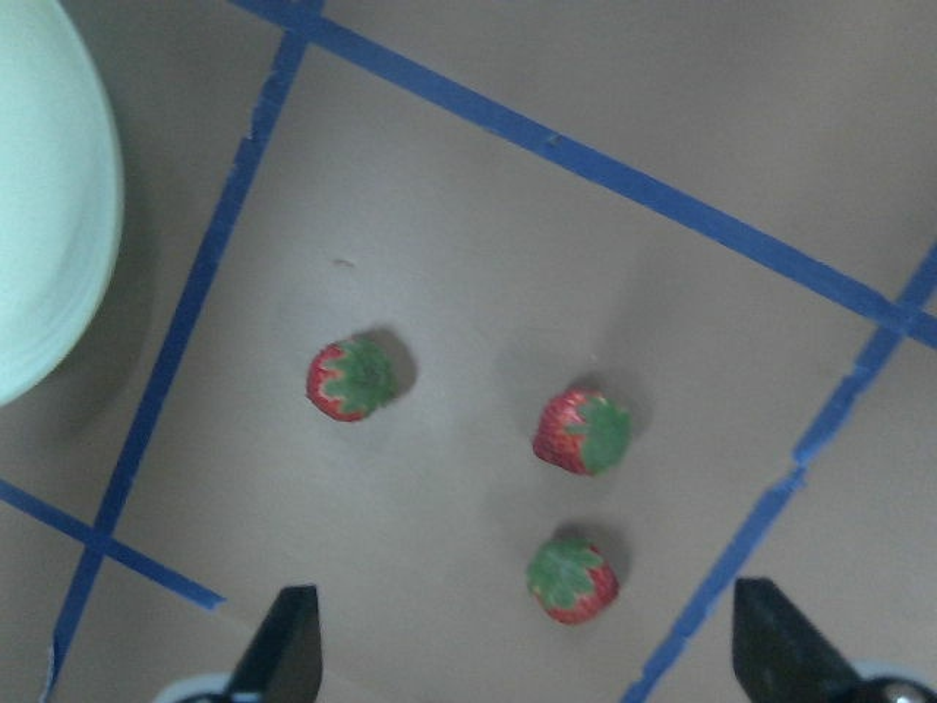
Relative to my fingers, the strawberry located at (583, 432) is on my right.
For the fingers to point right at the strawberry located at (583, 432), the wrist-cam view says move up.
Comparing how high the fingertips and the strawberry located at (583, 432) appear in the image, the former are lower.
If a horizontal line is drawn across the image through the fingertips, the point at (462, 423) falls above it.
